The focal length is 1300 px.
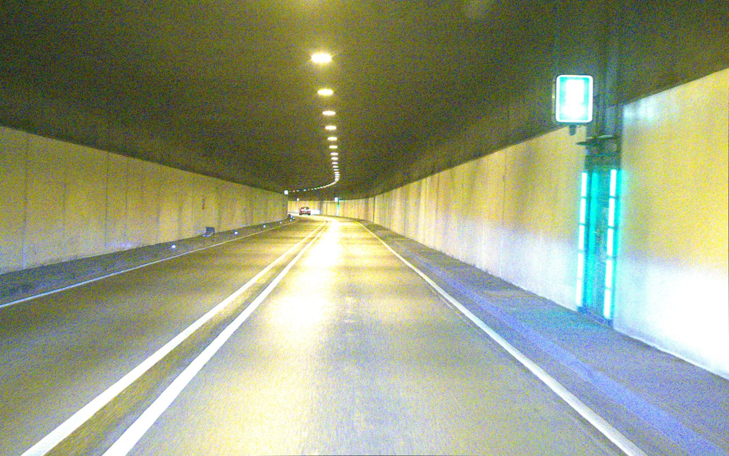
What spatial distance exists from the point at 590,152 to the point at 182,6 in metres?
10.7

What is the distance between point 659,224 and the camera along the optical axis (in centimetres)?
1368

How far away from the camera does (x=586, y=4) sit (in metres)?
18.9

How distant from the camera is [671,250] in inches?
516

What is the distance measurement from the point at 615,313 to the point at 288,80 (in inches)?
783

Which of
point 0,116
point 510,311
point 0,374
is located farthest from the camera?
point 0,116

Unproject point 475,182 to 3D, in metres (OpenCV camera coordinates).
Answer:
(3.04, -1.10, 34.99)

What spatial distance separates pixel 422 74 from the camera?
31.8m

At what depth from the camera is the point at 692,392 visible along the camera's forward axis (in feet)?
35.3

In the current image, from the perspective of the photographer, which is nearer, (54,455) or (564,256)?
(54,455)

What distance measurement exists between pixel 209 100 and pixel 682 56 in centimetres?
3032

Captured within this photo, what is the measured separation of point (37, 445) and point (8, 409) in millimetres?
1438

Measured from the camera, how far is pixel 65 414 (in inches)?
370

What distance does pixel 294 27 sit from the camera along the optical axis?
83.8 feet

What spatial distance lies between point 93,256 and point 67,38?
6829 millimetres

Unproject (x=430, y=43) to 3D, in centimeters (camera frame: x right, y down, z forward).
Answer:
(138, -362, 2629)

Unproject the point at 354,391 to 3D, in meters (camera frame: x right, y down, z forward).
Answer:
(-0.07, 1.42, 11.10)

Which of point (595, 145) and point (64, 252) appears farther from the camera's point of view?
point (64, 252)

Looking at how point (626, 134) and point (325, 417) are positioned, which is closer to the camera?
point (325, 417)

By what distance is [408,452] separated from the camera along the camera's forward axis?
27.5 ft

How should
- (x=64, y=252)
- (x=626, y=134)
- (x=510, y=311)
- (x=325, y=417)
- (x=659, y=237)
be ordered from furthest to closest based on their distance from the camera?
(x=64, y=252) > (x=510, y=311) > (x=626, y=134) > (x=659, y=237) > (x=325, y=417)

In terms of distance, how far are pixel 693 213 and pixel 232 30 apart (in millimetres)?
15315

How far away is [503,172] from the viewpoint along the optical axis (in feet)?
93.7
